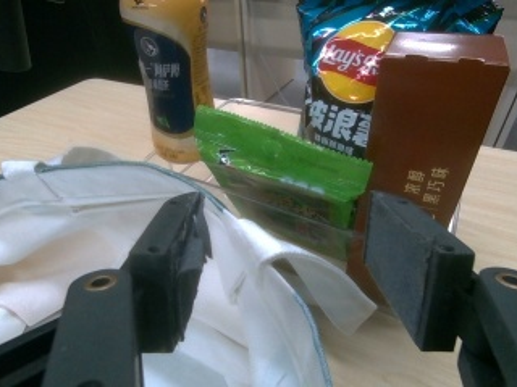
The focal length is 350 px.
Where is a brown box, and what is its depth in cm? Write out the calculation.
Pixel: (443, 74)
Edge pixels: (376, 94), (483, 135)
Size in the image = √((483 - 376)² + (135 - 94)²) = 115 px
True size ≈ 5.4 cm
Depth = focal length · true size / size in the image = 350 · 5.4 / 115 = 16.4 cm
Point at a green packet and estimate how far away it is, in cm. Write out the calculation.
Pixel: (298, 183)
Edge pixels: (201, 155), (355, 210)
Size in the image = √((355 - 201)² + (210 - 155)²) = 164 px
True size ≈ 10.6 cm
Depth = focal length · true size / size in the image = 350 · 10.6 / 164 = 22.6 cm
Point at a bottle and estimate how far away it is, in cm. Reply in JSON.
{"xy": [168, 23], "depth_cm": 22.5}
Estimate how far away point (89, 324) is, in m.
0.06
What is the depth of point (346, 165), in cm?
19.0
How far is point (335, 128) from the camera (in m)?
0.27
